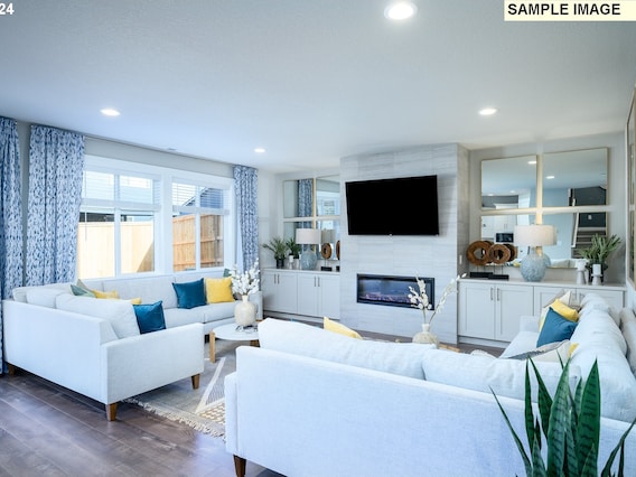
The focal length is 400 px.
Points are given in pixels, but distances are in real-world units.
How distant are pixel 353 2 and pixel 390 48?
0.56 metres

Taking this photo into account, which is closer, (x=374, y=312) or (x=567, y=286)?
(x=567, y=286)

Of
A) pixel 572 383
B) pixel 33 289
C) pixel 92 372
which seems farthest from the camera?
pixel 33 289

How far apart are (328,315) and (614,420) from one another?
5.20m

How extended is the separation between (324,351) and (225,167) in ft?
16.8

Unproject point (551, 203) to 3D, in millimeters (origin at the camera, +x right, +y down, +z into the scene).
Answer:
(2963, -447, 5041)

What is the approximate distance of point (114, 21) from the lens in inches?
87.5

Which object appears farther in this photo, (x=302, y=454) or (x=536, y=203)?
(x=536, y=203)

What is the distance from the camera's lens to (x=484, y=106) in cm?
363

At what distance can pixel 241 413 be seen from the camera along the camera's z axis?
85.9 inches

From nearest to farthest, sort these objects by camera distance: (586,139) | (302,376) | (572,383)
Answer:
(572,383) → (302,376) → (586,139)

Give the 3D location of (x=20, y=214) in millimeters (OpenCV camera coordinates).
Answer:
(-3059, -248, 4136)

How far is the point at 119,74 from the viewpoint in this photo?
2.93m

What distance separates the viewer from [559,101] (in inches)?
137

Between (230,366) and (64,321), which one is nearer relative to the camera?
(64,321)

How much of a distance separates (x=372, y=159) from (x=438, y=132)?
4.41 ft

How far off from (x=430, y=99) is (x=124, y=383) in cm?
337

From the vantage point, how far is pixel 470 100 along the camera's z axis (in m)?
3.45

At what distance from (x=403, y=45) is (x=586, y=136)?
3.54 meters

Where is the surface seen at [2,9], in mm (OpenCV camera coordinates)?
(-1656, -1203, 2112)

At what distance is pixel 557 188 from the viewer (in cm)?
500

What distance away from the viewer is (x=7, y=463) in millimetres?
2428

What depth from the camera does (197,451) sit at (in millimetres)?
2530
